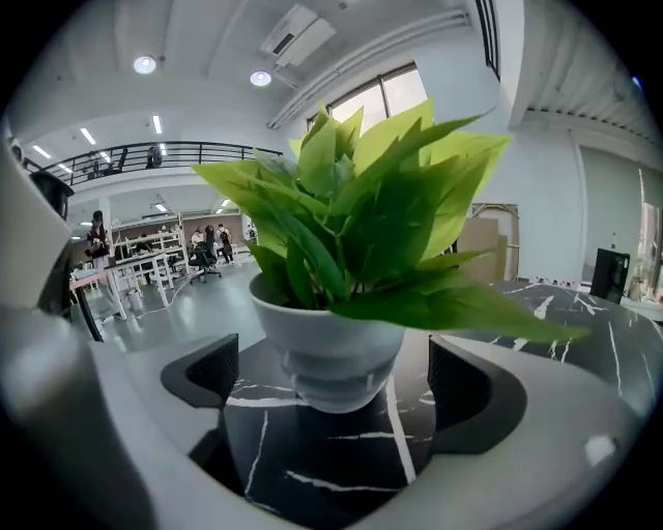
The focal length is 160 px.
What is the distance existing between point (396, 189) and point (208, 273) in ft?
12.444

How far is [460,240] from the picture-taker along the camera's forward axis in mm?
1902

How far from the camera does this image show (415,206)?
0.226ft

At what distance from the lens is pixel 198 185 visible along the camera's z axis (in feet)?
10.107

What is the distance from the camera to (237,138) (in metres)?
3.304

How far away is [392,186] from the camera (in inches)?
2.68

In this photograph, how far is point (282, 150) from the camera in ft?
14.169

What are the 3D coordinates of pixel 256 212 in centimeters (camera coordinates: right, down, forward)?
(-4.3, -2.9, 8.2)

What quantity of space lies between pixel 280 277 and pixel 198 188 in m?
5.098

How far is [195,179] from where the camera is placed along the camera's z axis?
9.537 feet

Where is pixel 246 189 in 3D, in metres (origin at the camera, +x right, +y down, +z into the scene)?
(-0.045, -0.039, 0.073)

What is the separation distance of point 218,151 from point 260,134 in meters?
1.458

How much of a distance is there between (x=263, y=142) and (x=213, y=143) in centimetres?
149.0

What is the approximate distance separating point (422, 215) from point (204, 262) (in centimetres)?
360.0

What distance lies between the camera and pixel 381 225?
0.246 feet

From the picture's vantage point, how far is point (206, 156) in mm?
2901

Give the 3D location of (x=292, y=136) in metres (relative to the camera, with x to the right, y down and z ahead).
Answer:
(-1.165, -3.847, 3.914)
